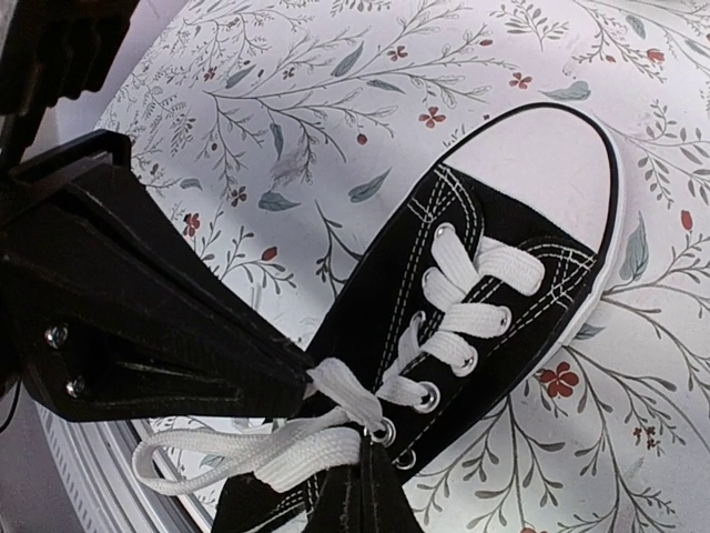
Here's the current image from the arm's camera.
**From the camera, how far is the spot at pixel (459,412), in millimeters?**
Roughly 116 mm.

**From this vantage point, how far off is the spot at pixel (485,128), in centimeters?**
Estimated at 14.2 cm.

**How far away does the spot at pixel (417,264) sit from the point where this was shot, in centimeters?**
The spot at pixel (417,264) sits about 14.1 cm away.

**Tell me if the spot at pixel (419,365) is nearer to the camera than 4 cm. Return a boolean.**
false

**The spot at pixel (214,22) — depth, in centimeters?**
Around 35.1 cm.

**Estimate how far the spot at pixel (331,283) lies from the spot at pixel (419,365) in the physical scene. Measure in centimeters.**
Somewhere around 9.0 cm.

